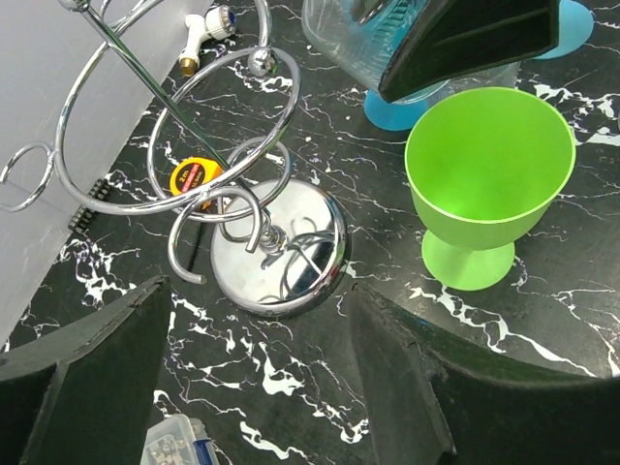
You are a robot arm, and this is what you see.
Does the spot at pixel column 279, row 314 appear deeper in the image than the spot at pixel column 90, row 131? Reply YES or NO.
Answer:
NO
What's the depth to the spot at pixel column 10, row 188, in cm?
Answer:
44 centimeters
Do you think the spot at pixel column 137, row 154 or the spot at pixel column 18, row 219 is closer to the camera?
Answer:
The spot at pixel column 18, row 219
Based on this photo, what's the distance between the spot at pixel column 90, row 131 and the spot at pixel column 10, row 188, in cm?
Answer:
12 centimeters
Report the depth value at the spot at pixel column 251, row 353. Answer in cm.
Answer:
40 centimeters
